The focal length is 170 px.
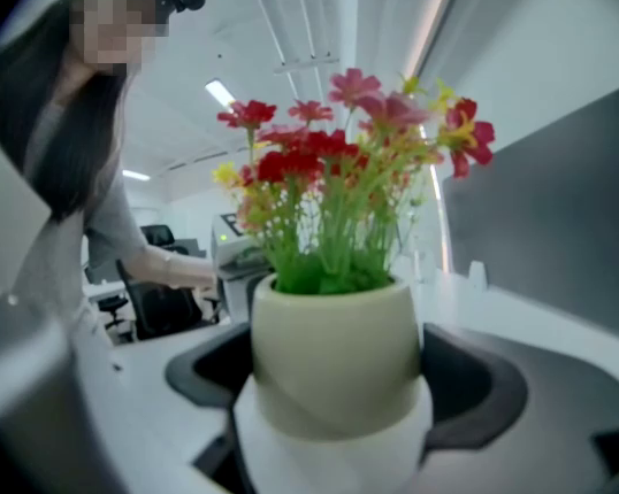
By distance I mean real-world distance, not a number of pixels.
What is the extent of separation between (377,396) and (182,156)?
5518 millimetres

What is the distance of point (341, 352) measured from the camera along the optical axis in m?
0.065

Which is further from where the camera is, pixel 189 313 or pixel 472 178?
pixel 189 313

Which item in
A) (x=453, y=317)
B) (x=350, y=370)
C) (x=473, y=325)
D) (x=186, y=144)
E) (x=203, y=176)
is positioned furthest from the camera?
(x=203, y=176)

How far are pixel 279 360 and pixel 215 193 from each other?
4906mm

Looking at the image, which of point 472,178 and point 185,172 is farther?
point 185,172

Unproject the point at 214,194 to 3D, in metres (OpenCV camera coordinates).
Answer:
(-2.448, -1.324, 4.131)

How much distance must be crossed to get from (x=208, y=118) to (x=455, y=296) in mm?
3894

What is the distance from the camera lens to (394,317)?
72 millimetres

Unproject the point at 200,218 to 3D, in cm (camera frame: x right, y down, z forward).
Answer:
(-290.0, -73.6, 426.9)

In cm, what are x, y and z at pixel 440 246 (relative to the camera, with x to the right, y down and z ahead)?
(74.9, -0.2, 83.9)

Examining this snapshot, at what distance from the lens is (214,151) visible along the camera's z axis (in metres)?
3.840

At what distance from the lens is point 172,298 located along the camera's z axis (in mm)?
1022

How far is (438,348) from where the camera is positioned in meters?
0.068

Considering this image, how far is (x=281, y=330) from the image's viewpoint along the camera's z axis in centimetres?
7.5

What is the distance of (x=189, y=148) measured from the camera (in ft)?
11.155

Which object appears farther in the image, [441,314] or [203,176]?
[203,176]

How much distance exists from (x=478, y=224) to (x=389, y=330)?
34.9cm

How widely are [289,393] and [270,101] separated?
3365mm

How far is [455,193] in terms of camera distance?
29.8 cm

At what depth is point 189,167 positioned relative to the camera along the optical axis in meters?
4.321

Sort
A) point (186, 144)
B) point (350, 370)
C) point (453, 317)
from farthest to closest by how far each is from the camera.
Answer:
point (186, 144) > point (453, 317) > point (350, 370)

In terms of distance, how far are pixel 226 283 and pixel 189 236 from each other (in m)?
5.306
